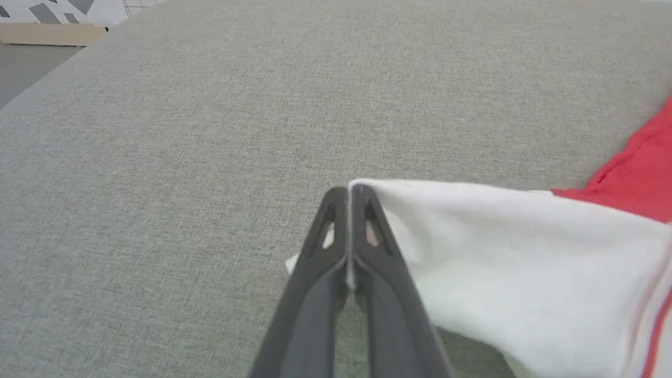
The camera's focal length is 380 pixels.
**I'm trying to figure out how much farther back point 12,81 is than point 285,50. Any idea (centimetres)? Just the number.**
76.5

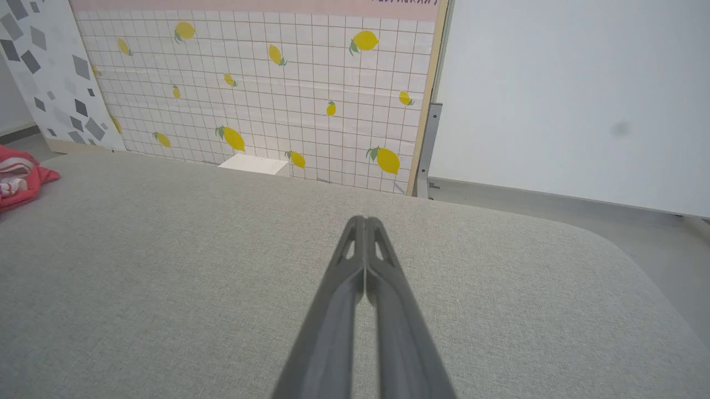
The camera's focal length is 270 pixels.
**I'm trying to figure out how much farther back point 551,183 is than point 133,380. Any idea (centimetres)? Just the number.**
85.6

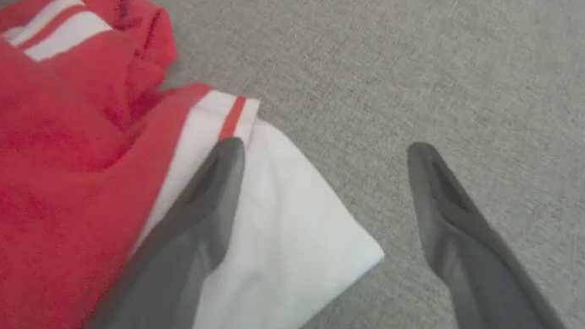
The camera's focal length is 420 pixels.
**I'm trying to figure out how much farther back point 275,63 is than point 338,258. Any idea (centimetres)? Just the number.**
3.1

